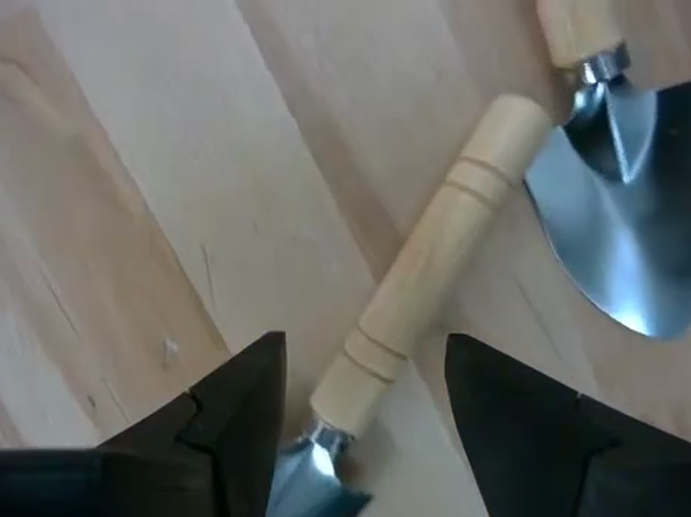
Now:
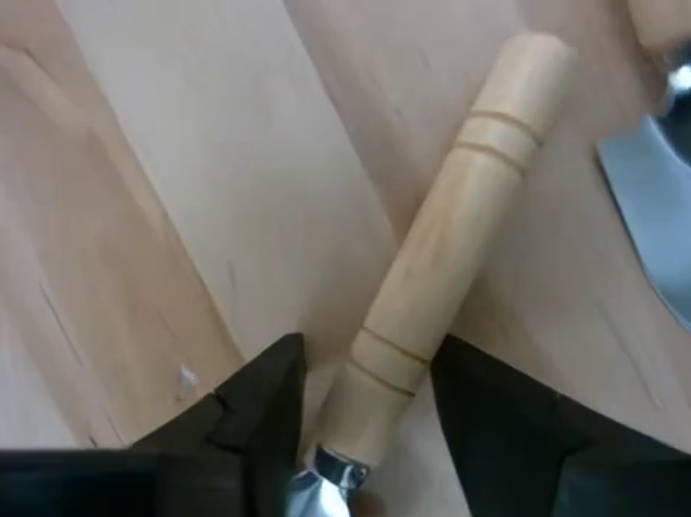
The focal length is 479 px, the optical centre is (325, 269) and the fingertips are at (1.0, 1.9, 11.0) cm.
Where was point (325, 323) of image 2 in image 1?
[293, 303]
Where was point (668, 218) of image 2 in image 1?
[571, 208]
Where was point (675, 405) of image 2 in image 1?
[574, 355]
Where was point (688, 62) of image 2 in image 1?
[588, 81]
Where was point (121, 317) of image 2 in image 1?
[112, 298]
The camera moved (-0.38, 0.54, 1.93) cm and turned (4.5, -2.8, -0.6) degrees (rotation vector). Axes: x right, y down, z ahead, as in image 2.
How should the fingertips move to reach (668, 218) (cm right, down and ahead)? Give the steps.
Match in image 1: (571, 208)
Lens distortion: small
Without the rotation = (571, 208) rotated by (-4.5, 2.8, 0.6) degrees = (600, 248)
Disparity in x = 600 - 668 = -68 px
Pixels from centre = 600 - 325 = 275 px
Depth = (focal length * move right - pixels from centre * move ahead) / disparity = (479 * (-0.38) - 275 * 1.93) / (-68) = (-182.02 - 530.75) / (-68) = -712.77 / (-68) = 10.5 cm
Right of the camera = (x - centre x) * depth / focal length = (668 - 325) * 10.5 / 479 = 7.5 cm
Down from the camera = (y - centre y) * depth / focal length = (218 - 269) * 10.5 / 479 = -1.1 cm
From the fingertips = (right, down, depth) - fingertips = (7.5, -1.1, 10.5) - (1.0, 1.9, 11.0) = (6.5, -3.0, -0.5) cm
Would the fingertips close on that exact spot? no
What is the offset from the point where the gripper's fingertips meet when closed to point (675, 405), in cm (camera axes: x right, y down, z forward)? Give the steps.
Match in image 1: (574, 355)
Lens distortion: small
Without the rotation = (574, 355) rotated by (-4.5, 2.8, 0.6) degrees = (608, 400)
Disparity in x = 608 - 675 = -67 px
Pixels from centre = 608 - 325 = 283 px
Depth = (focal length * move right - pixels from centre * move ahead) / disparity = (479 * (-0.38) - 283 * 1.93) / (-67) = (-182.02 - 546.19) / (-67) = -728.21 / (-67) = 10.9 cm
Right of the camera = (x - centre x) * depth / focal length = (675 - 325) * 10.9 / 479 = 8.0 cm
Down from the camera = (y - centre y) * depth / focal length = (405 - 269) * 10.9 / 479 = 3.1 cm
From the fingertips = (right, down, depth) - fingertips = (8.0, 3.1, 10.9) - (1.0, 1.9, 11.0) = (7.0, 1.2, -0.1) cm
Would the fingertips close on that exact spot? no
